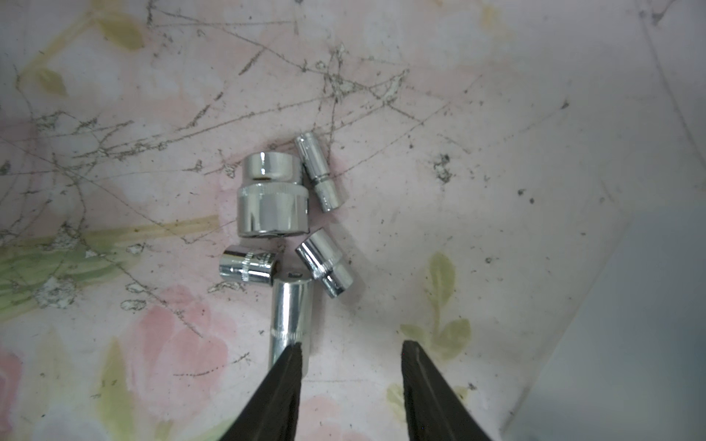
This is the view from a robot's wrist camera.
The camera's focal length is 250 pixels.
the depth at the surface at (82, 22) (inches)? Just the number.
5
the depth at the surface at (513, 266) (inches)? Just the number.
5
the depth at the surface at (254, 46) (inches)? Just the number.
5
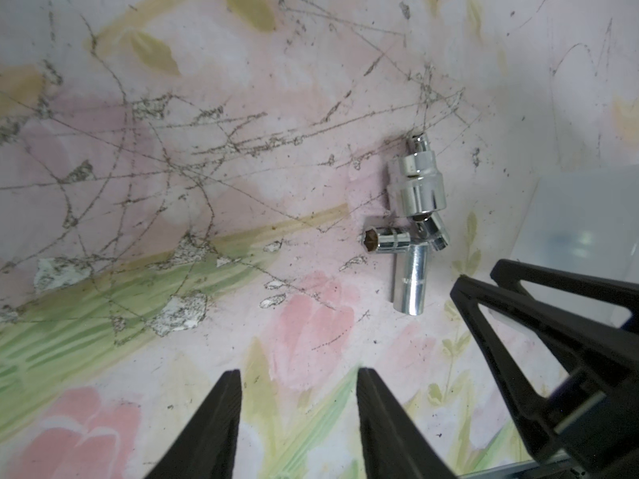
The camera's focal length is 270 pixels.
the depth at the surface at (172, 145) (inches)? Just the number.
5
the depth at the surface at (157, 26) (inches)? Just the number.
4
the depth at the surface at (328, 70) (inches)? Just the number.
6
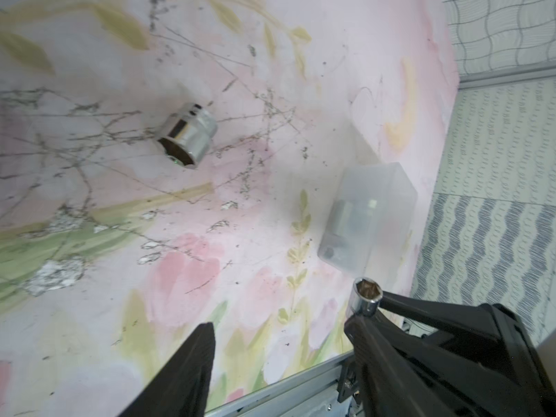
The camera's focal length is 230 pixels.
the depth at the surface at (78, 398) (inches)? Just the number.
6
the depth at the surface at (368, 70) (inches)? Just the number.
13
the depth at the surface at (323, 234) (inches)? Just the number.
13
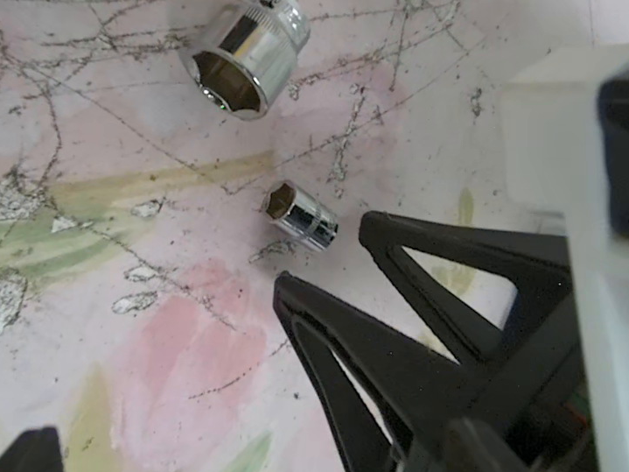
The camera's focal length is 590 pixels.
the depth at the surface at (520, 79) (inches)? Just the number.
5
the depth at the surface at (150, 125) (inches)? Just the number.
7
the depth at the surface at (323, 236) (inches)? Just the number.
9
